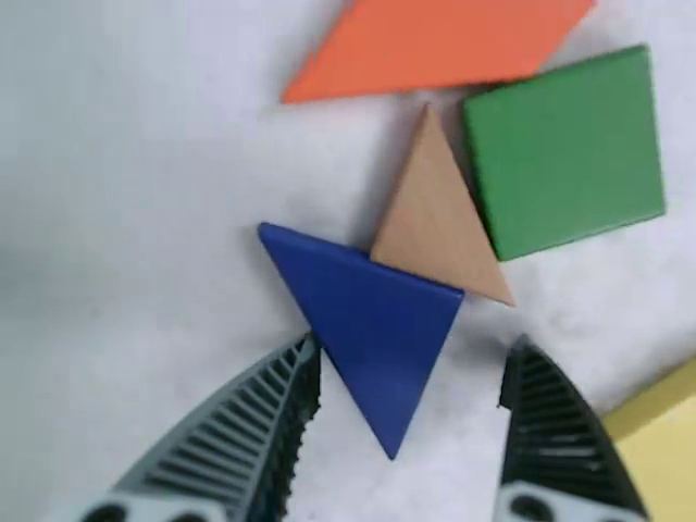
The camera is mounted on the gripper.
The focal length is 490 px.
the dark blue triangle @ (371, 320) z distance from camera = 111mm
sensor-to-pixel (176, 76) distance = 107mm
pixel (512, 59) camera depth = 90mm
